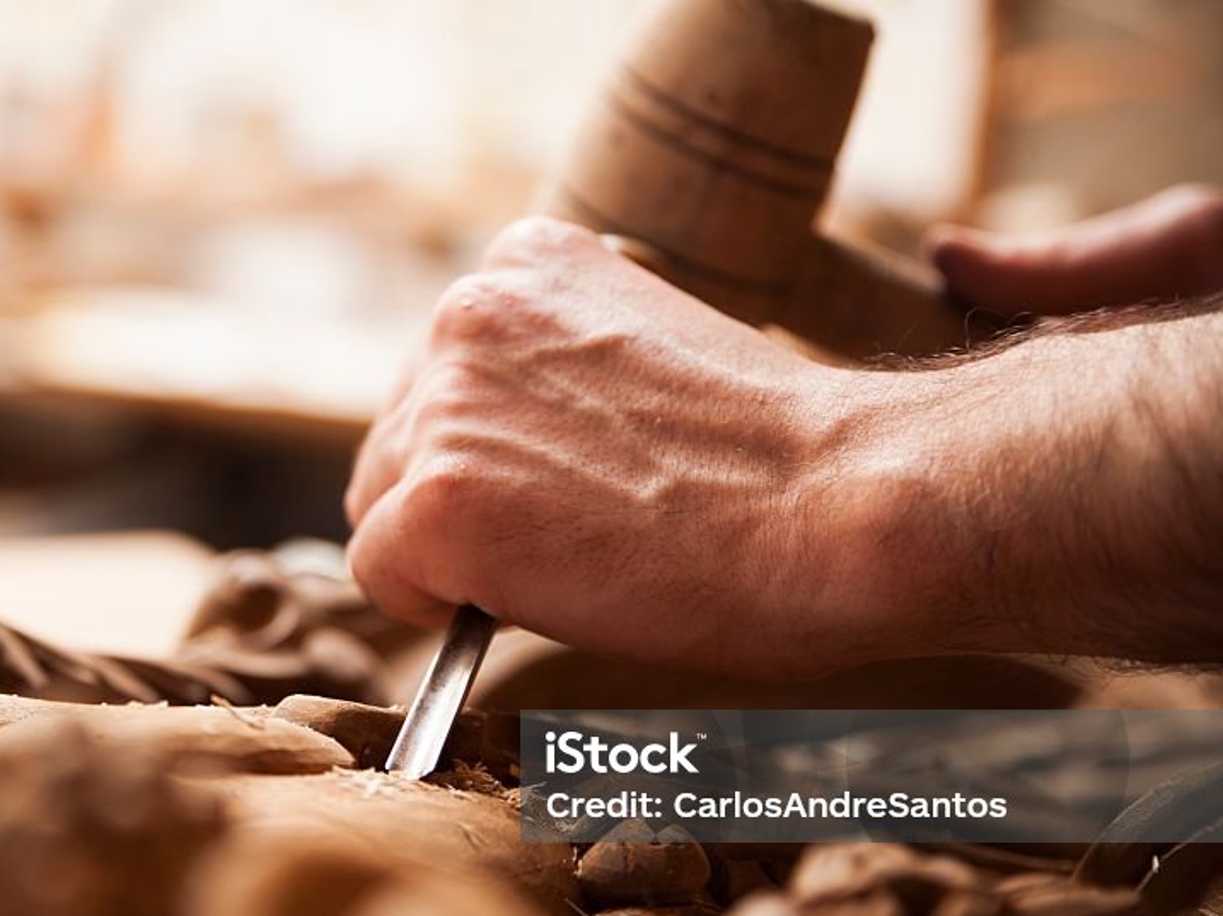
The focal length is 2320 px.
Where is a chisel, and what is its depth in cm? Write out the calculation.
Location: (440, 695)
Edge pixels: (405, 775), (480, 609)
Size in the image = sqrt((480 - 405)^2 + (775 - 609)^2) = 182 px
Real size ≈ 4.2 cm
Depth = focal length * real size / size in the image = 2320 * 4.2 / 182 = 53.5 cm
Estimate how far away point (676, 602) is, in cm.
53.1
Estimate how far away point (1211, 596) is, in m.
0.486
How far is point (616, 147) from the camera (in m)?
0.639
